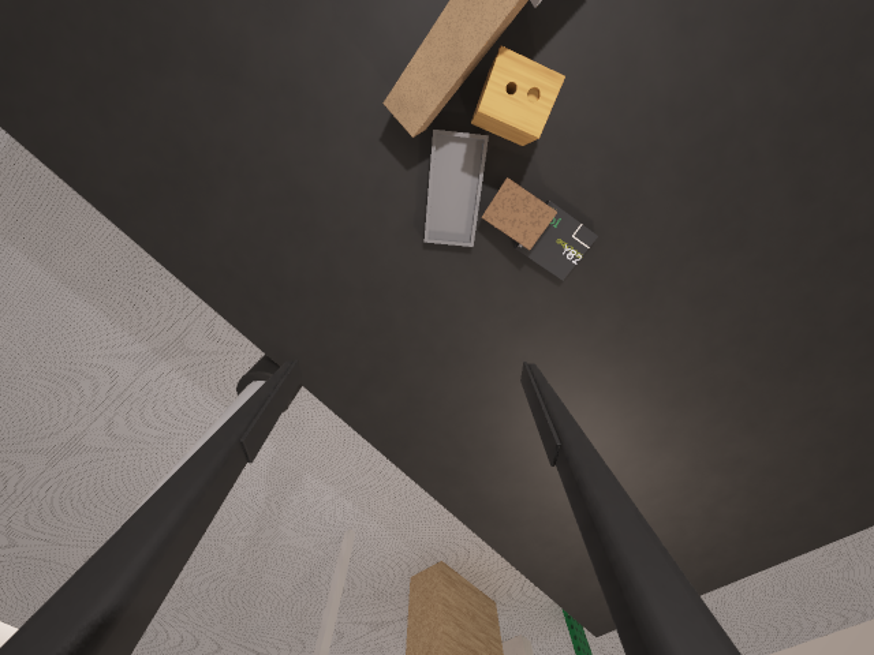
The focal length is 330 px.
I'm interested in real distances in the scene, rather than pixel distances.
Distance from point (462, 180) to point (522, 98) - 118 mm
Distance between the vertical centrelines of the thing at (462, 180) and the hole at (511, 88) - 114 mm
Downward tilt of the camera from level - 67 degrees
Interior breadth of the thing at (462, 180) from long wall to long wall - 60 mm
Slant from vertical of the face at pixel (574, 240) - 90 degrees
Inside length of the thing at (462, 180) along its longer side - 128 mm
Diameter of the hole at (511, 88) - 12 mm
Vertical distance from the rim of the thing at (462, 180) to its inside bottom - 8 mm
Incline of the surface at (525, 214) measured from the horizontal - 12 degrees
